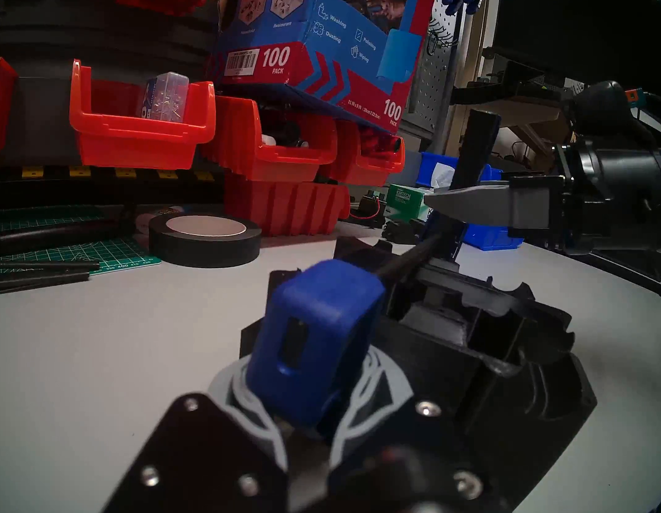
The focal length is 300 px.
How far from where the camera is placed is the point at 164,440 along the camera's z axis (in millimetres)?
60

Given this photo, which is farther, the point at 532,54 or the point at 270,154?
the point at 532,54

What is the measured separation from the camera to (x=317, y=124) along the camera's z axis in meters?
0.324

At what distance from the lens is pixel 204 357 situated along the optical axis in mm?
149

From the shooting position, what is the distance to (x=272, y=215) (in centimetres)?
37.1

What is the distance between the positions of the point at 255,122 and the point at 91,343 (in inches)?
8.19

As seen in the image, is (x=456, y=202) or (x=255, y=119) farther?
(x=255, y=119)

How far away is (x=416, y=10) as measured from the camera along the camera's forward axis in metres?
0.305

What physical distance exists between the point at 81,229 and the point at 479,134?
0.348 m

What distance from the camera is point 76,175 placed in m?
0.351

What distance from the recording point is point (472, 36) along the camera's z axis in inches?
36.41

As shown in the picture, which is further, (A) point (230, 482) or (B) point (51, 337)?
(B) point (51, 337)

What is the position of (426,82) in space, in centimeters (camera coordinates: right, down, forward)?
(23.2, -41.4, 69.3)

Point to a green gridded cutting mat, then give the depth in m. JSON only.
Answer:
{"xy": [122, 252], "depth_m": 0.246}

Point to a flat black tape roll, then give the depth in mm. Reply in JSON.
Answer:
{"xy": [205, 239], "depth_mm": 249}

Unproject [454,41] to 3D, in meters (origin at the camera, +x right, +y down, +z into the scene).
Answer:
(0.317, -0.542, 0.700)

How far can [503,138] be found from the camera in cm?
158.7

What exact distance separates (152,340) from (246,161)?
0.625 ft

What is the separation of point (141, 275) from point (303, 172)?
0.623ft
